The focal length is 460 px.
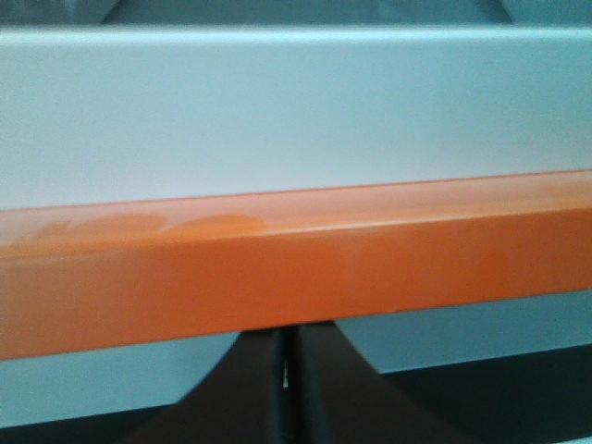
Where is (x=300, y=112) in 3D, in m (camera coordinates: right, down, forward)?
(0.003, -0.021, 0.106)

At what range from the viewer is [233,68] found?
0.10 meters

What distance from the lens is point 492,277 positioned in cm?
9.7

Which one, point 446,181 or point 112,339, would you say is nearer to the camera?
point 112,339

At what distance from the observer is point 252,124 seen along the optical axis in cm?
10.5

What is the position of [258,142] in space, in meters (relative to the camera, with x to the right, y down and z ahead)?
(-0.006, -0.014, 0.107)

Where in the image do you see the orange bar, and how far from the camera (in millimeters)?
[296,277], 88 millimeters

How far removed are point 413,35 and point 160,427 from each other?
0.09 metres

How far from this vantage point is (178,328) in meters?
0.09

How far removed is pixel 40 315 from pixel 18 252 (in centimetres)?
1.3

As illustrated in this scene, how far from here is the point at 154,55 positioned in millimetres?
95

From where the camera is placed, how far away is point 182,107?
0.10 metres

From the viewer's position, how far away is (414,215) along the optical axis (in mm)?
93

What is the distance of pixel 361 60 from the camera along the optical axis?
102mm

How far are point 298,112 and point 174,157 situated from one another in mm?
31

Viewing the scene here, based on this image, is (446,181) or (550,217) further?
(446,181)

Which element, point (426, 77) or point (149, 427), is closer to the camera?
point (149, 427)
